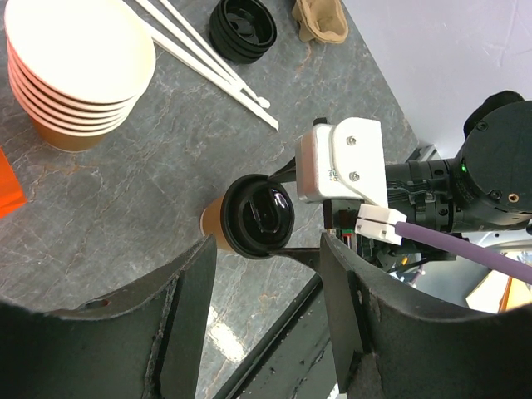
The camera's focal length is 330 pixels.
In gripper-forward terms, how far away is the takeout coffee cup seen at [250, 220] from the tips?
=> 110 millimeters
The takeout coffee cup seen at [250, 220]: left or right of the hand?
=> left
